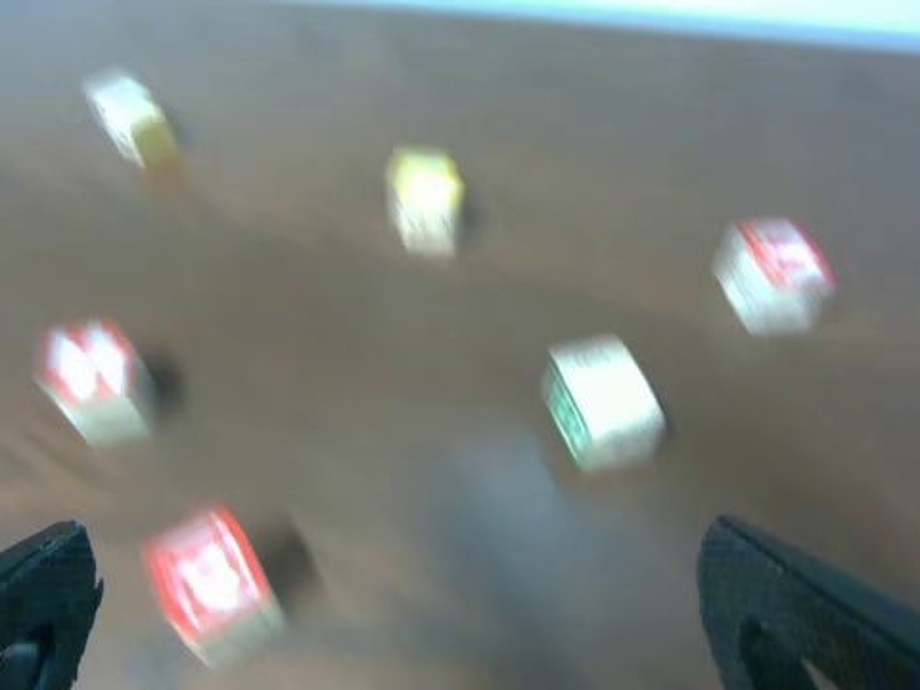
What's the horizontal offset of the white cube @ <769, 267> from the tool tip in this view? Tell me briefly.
Roughly 0.174 m right.
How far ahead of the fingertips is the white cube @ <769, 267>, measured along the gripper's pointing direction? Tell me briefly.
About 0.201 m along the axis.
